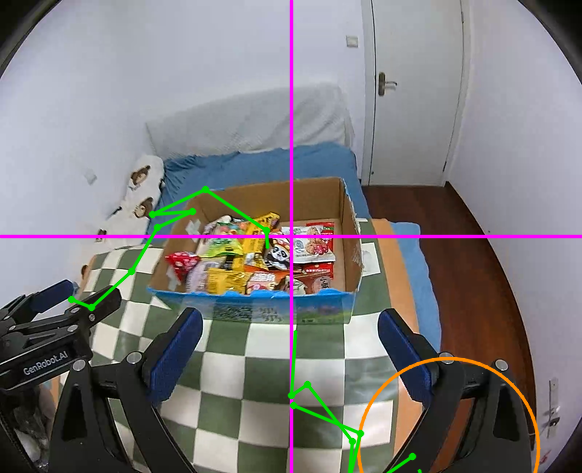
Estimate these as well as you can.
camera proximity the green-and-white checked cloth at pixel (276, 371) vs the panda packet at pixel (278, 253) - The green-and-white checked cloth
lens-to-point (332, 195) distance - 0.4 meters
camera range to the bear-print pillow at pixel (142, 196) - 1.2 meters
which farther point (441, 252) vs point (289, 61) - Point (441, 252)
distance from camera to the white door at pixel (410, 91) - 1.2 meters
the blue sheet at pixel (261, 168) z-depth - 1.4 meters
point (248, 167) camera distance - 1.4 meters
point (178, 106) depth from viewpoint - 1.3 meters
